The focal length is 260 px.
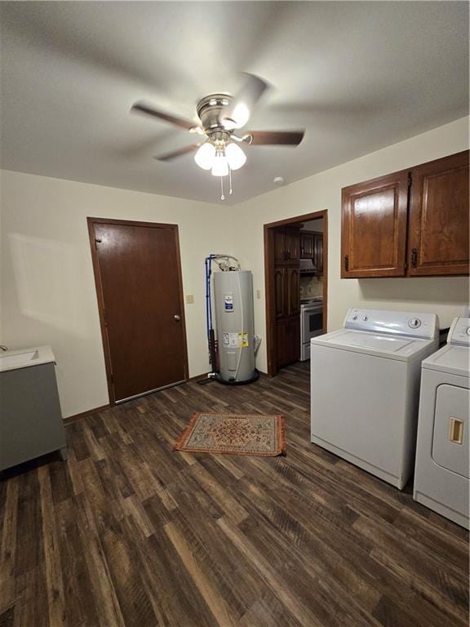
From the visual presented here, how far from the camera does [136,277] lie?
305 centimetres

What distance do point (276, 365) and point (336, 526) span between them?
88.7 inches

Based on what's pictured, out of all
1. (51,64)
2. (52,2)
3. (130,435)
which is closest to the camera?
(52,2)

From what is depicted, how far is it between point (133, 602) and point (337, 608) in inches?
35.9

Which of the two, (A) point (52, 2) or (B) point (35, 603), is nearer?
(A) point (52, 2)

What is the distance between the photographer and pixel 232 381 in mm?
3441

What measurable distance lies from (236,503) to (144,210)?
9.82 feet

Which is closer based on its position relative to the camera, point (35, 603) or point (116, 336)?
point (35, 603)

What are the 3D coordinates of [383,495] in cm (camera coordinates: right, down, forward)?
(96, 118, 168)

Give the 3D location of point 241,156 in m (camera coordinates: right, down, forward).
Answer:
(0.03, -0.86, 1.41)

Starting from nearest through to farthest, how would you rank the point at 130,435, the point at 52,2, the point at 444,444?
the point at 52,2 → the point at 444,444 → the point at 130,435

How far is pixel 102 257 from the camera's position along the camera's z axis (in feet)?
9.18

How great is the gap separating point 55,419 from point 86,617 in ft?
4.34

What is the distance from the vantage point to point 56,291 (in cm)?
255

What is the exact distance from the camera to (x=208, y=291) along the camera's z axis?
361 cm

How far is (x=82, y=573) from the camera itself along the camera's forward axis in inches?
51.3

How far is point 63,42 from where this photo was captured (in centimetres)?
107

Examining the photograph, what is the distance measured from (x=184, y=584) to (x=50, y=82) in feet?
8.32

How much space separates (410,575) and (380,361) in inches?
41.4

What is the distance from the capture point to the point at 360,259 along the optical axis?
213cm

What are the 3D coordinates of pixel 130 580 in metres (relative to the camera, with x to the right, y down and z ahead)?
(-0.52, 1.31, 1.27)

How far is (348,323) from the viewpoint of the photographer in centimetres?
238

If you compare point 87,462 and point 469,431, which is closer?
point 469,431
